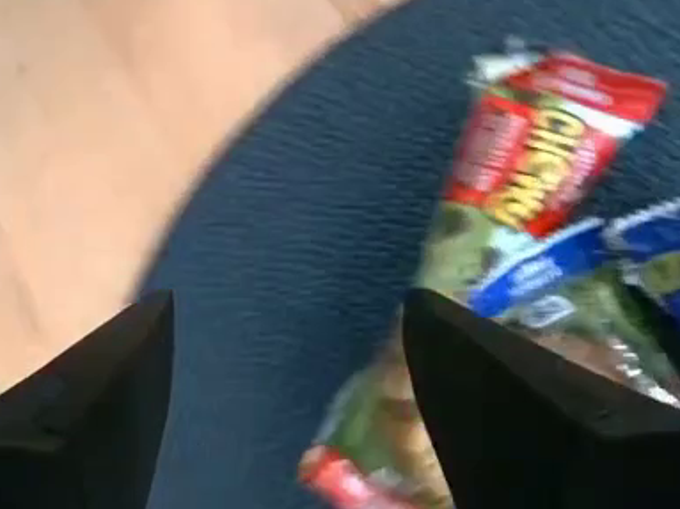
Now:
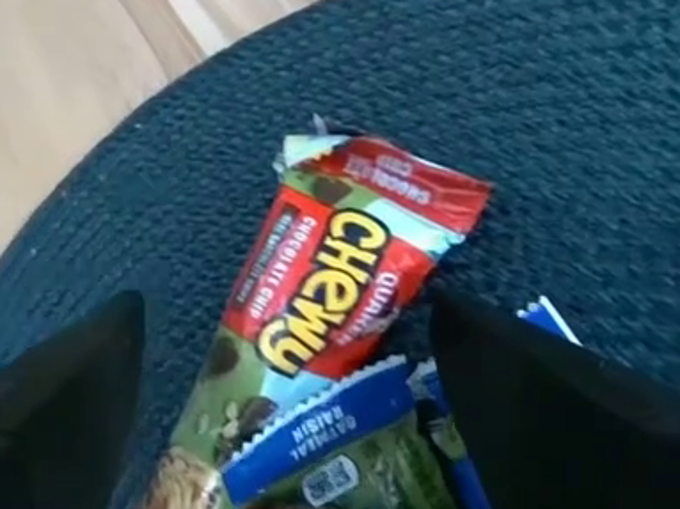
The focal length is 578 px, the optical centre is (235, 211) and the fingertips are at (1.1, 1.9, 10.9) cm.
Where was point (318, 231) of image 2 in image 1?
[525, 125]
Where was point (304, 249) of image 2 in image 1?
[515, 138]
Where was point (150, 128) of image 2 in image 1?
[336, 65]
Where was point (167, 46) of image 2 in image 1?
[345, 0]
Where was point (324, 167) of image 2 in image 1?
[520, 78]
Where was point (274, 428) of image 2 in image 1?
[505, 269]
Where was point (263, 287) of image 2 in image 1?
[483, 168]
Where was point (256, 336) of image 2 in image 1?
[483, 203]
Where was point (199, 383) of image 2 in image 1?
[433, 243]
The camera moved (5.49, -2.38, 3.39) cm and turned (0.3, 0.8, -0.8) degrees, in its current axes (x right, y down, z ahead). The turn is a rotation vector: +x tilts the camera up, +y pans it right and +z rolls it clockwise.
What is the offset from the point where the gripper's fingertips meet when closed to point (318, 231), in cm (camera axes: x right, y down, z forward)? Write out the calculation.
Same point in image 1: (525, 125)
Lens distortion: small
With the camera's turn undone = (525, 125) rotated by (-0.3, -0.8, 0.8) degrees = (516, 133)
Shift in x = 516 - 318 = 198 px
Pixels from centre = 516 - 235 = 281 px
Depth = (focal length * move right - pixels from centre * move ahead) / shift = (578 * 5.49 - 281 * 3.39) / 198 = (3173.22 - 952.59) / 198 = 2220.63 / 198 = 11.2 cm
Right of the camera = (x - centre x) * depth / focal length = (318 - 235) * 11.2 / 578 = 1.6 cm
Down from the camera = (y - centre y) * depth / focal length = (231 - 211) * 11.2 / 578 = 0.4 cm
From the fingertips = (right, down, depth) - fingertips = (1.6, 0.4, 11.2) - (1.1, 1.9, 10.9) = (0.5, -1.5, 0.3) cm
Between the fingers? maybe
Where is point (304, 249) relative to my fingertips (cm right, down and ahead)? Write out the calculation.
Same point in image 1: (515, 138)
Lens distortion: small
With the camera's turn undone = (515, 138) rotated by (-0.3, -0.8, 0.8) degrees = (506, 145)
Shift in x = 506 - 304 = 202 px
Pixels from centre = 506 - 235 = 271 px
Depth = (focal length * move right - pixels from centre * move ahead) / shift = (578 * 5.49 - 271 * 3.39) / 202 = (3173.22 - 918.69) / 202 = 2254.53 / 202 = 11.2 cm
Right of the camera = (x - centre x) * depth / focal length = (304 - 235) * 11.2 / 578 = 1.3 cm
Down from the camera = (y - centre y) * depth / focal length = (249 - 211) * 11.2 / 578 = 0.7 cm
From the fingertips = (right, down, depth) - fingertips = (1.3, 0.7, 11.2) - (1.1, 1.9, 10.9) = (0.2, -1.2, 0.3) cm
Between the fingers? maybe
